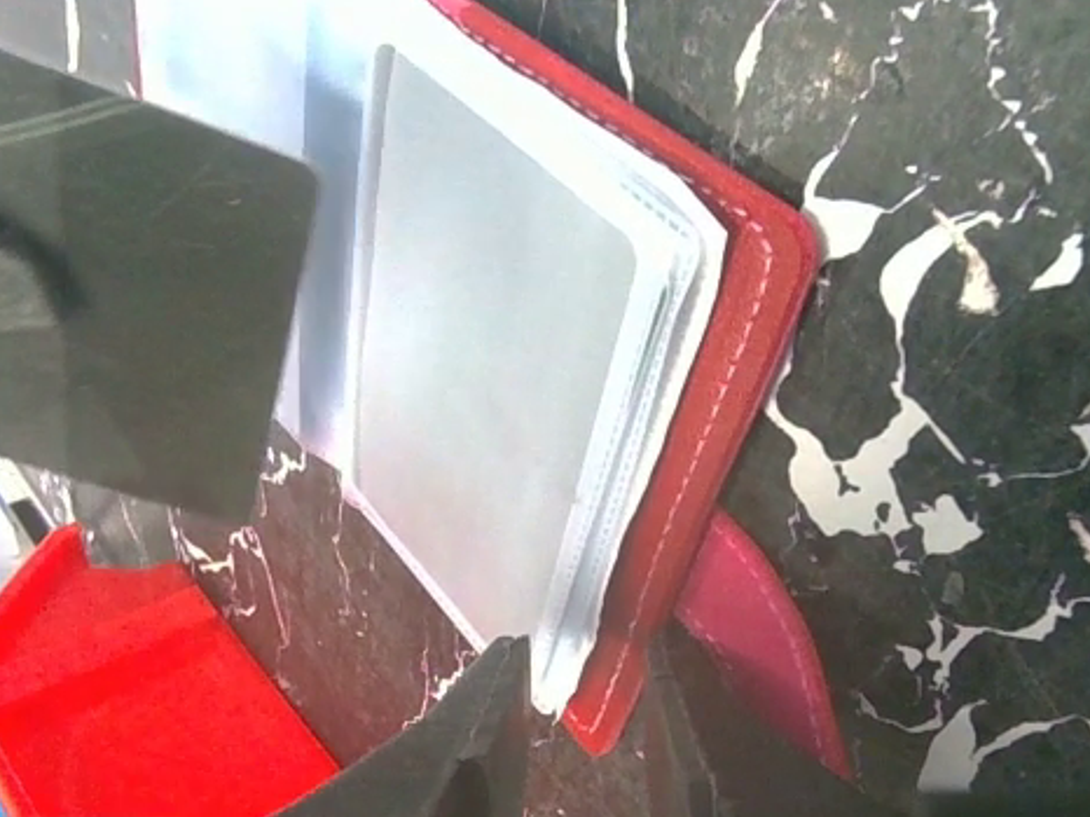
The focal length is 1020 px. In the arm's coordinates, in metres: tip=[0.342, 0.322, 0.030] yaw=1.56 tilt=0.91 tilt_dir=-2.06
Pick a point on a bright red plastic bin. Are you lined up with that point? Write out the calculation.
Bright red plastic bin: pixel (132, 724)
Where the gripper would land, going straight down: (602, 643)
Gap right in the picture ≈ -0.165 m
Gap up in the picture ≈ -0.101 m
Picture right, in the arm's axes = (cos(yaw), sin(yaw)) = (cos(1.56), sin(1.56)) = (0.011, 1.000)
Picture up, in the arm's axes = (-sin(yaw), cos(yaw)) = (-1.000, 0.011)
Move = gap right * picture right + gap up * picture up = -0.165 * (0.011, 1.000) + (-0.101) * (-1.000, 0.011) = (0.099, -0.166) m
Goal = tip + move = (0.342, 0.322) + (0.099, -0.166) = (0.441, 0.156) m
Length of the move = sqrt(0.099^2 + (-0.166)^2) = 0.193 m
Lined up (within 0.02 m)? 0.193 >= 0.02, so no
